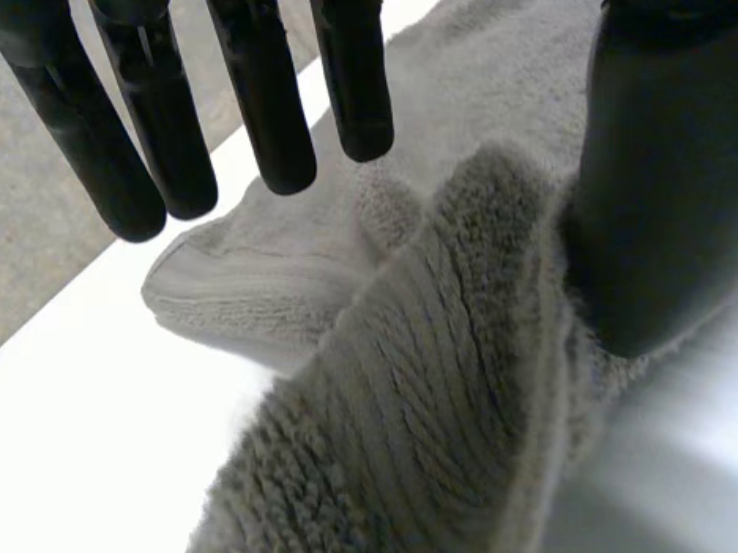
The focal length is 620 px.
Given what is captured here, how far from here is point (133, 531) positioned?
0.28 m

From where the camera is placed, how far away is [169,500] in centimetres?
28.4

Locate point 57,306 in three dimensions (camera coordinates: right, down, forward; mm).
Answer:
(-291, 28, 562)

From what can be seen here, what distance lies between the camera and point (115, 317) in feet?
1.50

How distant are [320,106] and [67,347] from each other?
11.55 inches

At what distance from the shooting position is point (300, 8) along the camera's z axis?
2.147 feet

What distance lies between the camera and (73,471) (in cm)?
33.5

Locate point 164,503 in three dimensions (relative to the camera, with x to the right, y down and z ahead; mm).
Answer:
(-96, 107, 284)

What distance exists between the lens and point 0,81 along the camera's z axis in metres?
0.54

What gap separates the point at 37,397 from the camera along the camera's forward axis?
0.43m

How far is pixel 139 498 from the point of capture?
0.965 feet

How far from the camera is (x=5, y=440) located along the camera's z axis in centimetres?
41.5

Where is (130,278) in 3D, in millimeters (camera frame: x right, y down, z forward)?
(-198, 1, 502)
